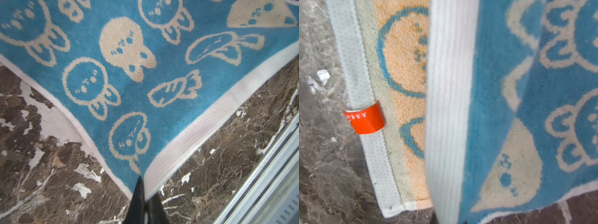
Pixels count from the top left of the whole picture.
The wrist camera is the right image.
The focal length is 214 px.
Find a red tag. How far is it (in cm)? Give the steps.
Position in the image: (364, 121)
Endpoints: (362, 110), (369, 133)
Span in pixels = √((369 − 362)² + (133 − 110)²) = 24 px
Actual span ≈ 1.5 cm
Depth = focal length × actual span ÷ span in pixels = 214 × 1.5 ÷ 24 = 13.4 cm
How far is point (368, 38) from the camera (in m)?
0.12
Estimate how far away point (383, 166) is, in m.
0.14
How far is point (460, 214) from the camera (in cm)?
7.9
